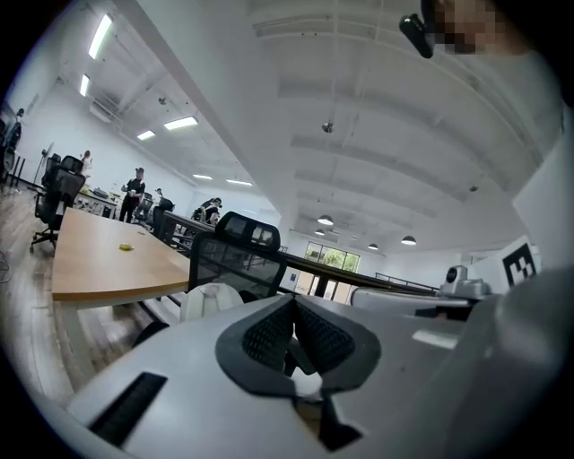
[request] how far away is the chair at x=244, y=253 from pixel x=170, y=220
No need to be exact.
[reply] About 1.0m.
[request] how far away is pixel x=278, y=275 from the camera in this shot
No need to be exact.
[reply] The camera is 0.8m from pixel x=278, y=275.
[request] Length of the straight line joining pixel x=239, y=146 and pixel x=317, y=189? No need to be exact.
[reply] My estimate is 3.4m.
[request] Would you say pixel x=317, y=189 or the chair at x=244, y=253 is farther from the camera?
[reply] That's pixel x=317, y=189.
